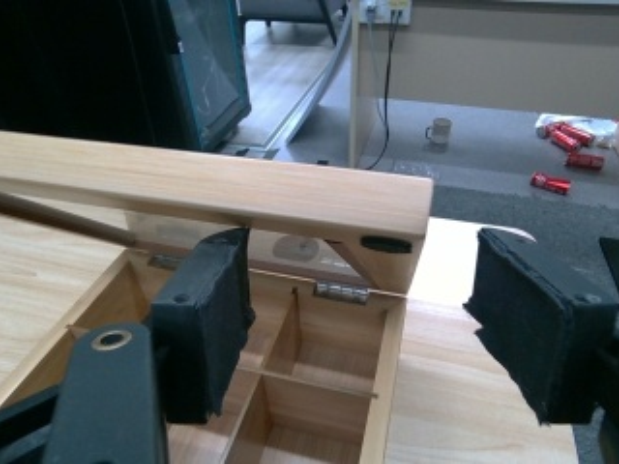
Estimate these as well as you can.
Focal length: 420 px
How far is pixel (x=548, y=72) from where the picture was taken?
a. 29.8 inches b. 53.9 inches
b
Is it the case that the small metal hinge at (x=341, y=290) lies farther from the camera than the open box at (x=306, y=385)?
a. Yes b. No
a
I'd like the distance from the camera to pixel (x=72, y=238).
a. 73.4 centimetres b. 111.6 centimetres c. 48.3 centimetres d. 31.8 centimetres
c
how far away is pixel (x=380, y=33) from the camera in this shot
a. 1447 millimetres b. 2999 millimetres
a
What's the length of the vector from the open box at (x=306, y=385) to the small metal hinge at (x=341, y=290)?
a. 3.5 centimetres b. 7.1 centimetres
b
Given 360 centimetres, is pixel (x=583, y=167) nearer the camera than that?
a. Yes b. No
a
